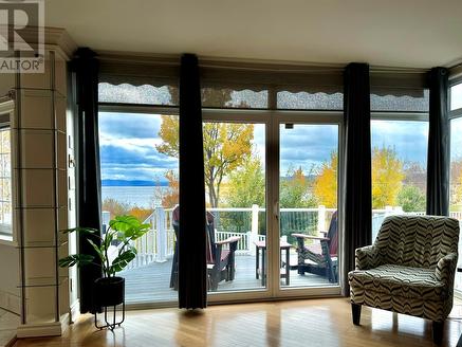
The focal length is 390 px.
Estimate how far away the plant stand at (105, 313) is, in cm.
346.4
